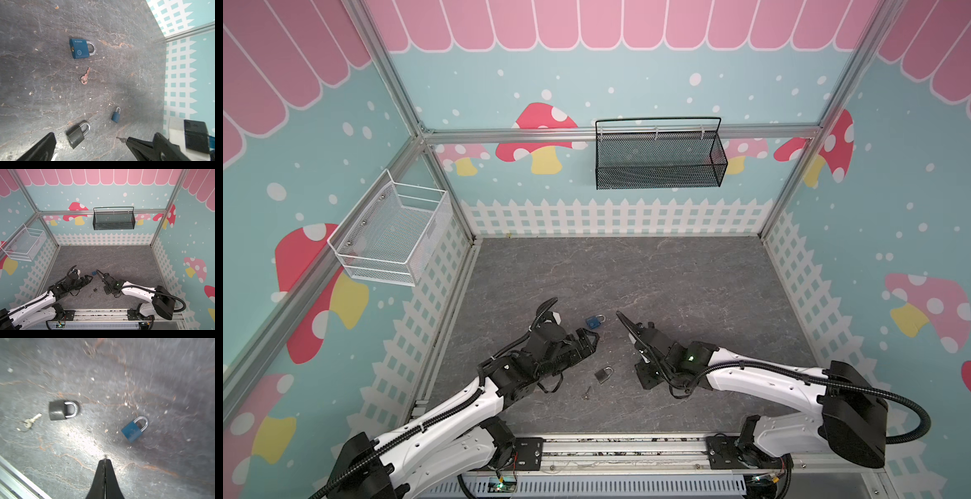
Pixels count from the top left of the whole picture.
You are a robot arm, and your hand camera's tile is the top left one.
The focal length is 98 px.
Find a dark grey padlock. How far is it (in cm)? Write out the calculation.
Location: (76, 137)
Edge pixels: (69, 142), (88, 124)
Size in the image = √((88 − 69)² + (142 − 124)²) = 26 px
Real size ≈ 5.4 cm
Depth = focal length × real size ÷ size in the image = 98 × 5.4 ÷ 26 = 20.4 cm
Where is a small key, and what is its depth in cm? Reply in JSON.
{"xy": [121, 139], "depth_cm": 31.9}
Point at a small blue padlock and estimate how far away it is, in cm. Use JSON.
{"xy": [115, 116], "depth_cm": 28.6}
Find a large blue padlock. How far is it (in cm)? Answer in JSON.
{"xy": [80, 49], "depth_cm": 20.6}
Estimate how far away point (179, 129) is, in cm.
14.0
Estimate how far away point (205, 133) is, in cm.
12.7
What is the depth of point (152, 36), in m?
0.53
